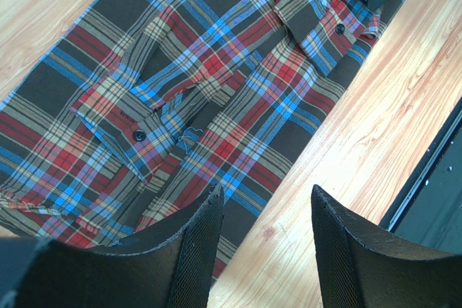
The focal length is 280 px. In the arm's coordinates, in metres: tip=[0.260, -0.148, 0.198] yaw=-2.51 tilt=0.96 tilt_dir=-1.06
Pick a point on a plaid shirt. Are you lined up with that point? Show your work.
Plaid shirt: pixel (173, 102)
Where the gripper would land if it went straight down: (240, 184)
Gap right in the image ≈ -0.081 m
Gap up in the image ≈ 0.095 m
Image right, in the arm's axes = (cos(yaw), sin(yaw)) = (cos(-2.51), sin(-2.51)) = (-0.807, -0.590)
Image up, in the arm's axes = (-sin(yaw), cos(yaw)) = (0.590, -0.807)
Move = gap right × image right + gap up × image up = -0.081 × (-0.807, -0.590) + 0.095 × (0.590, -0.807) = (0.121, -0.029) m
New position = tip + move = (0.260, -0.148) + (0.121, -0.029) = (0.381, -0.177) m
Distance to move = √(0.121² + (-0.029)²) = 0.124 m
Lined up (within 0.02 m)? 0.124 ≥ 0.02, so no
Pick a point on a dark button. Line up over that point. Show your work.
Dark button: pixel (139, 135)
Where the gripper would land if it went straight down: (240, 184)
Gap right in the image ≈ -0.115 m
Gap up in the image ≈ 0.053 m
Image right, in the arm's axes = (cos(yaw), sin(yaw)) = (cos(-2.51), sin(-2.51)) = (-0.807, -0.590)
Image up, in the arm's axes = (-sin(yaw), cos(yaw)) = (0.590, -0.807)
Move = gap right × image right + gap up × image up = -0.115 × (-0.807, -0.590) + 0.053 × (0.590, -0.807) = (0.124, 0.025) m
New position = tip + move = (0.260, -0.148) + (0.124, 0.025) = (0.384, -0.123) m
Distance to move = √(0.124² + 0.025²) = 0.126 m
Lined up before the move (within 0.02 m)? 0.126 ≥ 0.02, so no
